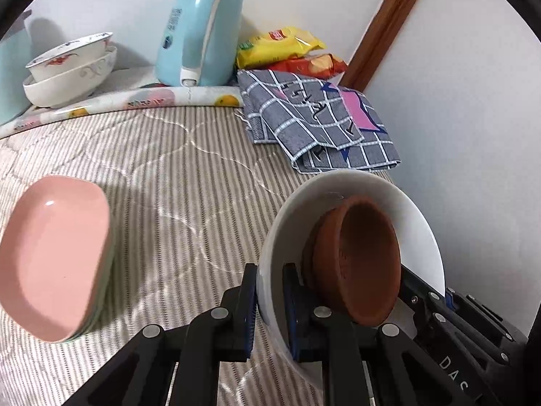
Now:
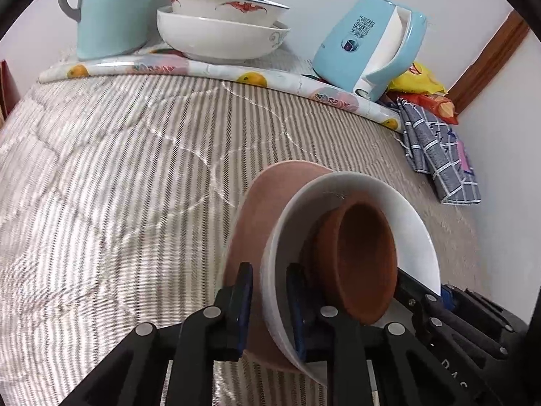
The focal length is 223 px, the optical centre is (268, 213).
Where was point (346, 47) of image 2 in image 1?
[165, 45]
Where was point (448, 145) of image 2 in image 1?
[325, 103]
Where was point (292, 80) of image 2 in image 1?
[104, 100]
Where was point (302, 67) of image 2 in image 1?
[148, 78]
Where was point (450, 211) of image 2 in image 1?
hidden
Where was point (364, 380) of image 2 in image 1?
on the gripper
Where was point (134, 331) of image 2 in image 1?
on the gripper
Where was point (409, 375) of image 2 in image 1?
on the gripper
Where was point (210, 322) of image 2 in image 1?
on the gripper
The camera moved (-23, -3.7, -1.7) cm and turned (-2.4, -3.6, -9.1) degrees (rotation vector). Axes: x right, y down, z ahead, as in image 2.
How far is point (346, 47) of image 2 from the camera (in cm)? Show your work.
Match in image 1: (165, 45)
Lens distortion: too large to triangulate
Depth ≈ 26.7 cm
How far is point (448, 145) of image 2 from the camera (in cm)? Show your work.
Match in image 1: (325, 103)
Lens distortion: too large to triangulate
Depth ≈ 33.6 cm
